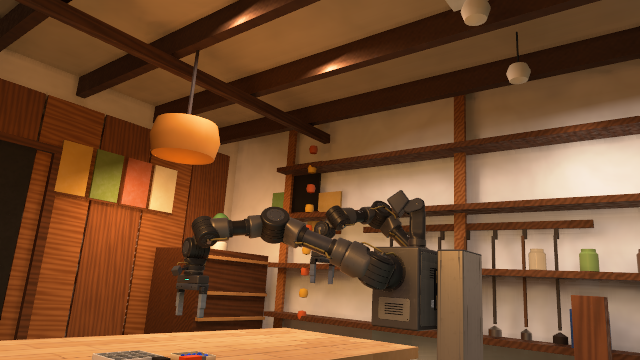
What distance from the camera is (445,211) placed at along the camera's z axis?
392.9 cm

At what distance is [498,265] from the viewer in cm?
379.9

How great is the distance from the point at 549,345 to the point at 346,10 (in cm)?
275.6

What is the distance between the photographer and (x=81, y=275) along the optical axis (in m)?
4.380

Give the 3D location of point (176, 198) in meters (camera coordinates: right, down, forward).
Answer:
(-1.680, 0.217, 5.303)

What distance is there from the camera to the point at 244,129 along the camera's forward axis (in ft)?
18.129

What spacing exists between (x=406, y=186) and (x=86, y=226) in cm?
318.4

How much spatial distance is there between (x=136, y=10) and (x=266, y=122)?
216.3 cm

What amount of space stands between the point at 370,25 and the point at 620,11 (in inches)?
65.23

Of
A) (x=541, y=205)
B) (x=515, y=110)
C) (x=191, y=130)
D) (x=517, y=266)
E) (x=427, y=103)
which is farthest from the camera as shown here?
(x=427, y=103)

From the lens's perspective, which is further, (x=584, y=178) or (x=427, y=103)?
(x=427, y=103)

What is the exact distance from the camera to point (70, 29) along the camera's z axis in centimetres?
368.5

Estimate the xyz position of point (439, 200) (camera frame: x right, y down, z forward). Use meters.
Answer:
(1.121, 0.192, 4.249)

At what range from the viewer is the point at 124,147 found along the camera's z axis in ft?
15.905

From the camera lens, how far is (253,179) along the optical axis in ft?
19.323

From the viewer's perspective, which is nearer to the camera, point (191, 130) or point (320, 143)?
point (191, 130)

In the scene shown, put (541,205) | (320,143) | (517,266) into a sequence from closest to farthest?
(541,205) → (517,266) → (320,143)

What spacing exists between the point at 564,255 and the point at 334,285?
86.83 inches

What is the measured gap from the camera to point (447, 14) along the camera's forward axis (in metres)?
3.106

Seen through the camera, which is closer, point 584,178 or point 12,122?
point 584,178

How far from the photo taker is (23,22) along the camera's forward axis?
10.642 feet

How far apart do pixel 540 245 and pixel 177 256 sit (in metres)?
3.435

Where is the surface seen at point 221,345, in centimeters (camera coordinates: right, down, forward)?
(-45.0, 75.6, 207.0)
